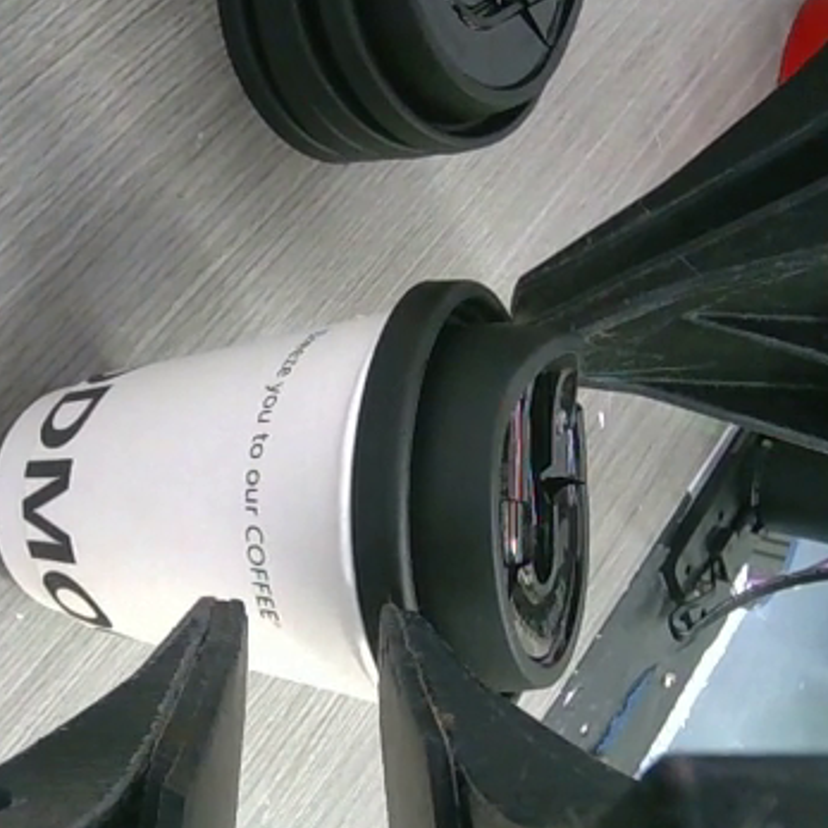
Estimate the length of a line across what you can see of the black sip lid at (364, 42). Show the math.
Actual span ~ 9.2 cm
Endpoints: (227, 42), (564, 42)
Span in pixels = 564 - 227 = 337 px
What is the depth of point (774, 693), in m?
0.654
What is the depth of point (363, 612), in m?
0.148
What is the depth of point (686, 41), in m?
0.415
